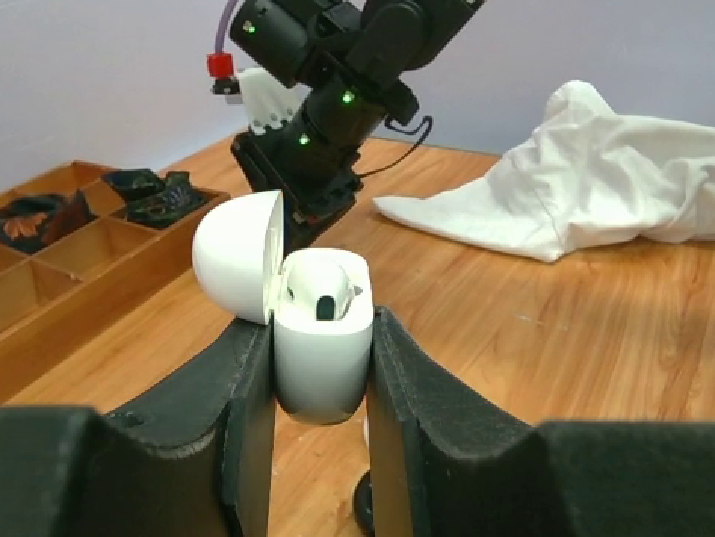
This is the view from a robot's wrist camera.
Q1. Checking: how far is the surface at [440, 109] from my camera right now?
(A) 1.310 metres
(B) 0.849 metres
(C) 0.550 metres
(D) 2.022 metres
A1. B

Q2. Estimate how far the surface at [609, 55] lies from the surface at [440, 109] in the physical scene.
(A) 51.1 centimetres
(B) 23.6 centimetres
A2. B

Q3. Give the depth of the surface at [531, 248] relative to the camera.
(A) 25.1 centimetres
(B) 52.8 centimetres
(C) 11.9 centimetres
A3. B

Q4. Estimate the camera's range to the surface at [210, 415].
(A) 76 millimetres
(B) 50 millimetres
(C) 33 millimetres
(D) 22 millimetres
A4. A

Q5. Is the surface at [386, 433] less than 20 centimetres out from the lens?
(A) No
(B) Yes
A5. B

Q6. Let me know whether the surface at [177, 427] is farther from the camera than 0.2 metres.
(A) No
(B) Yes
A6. A

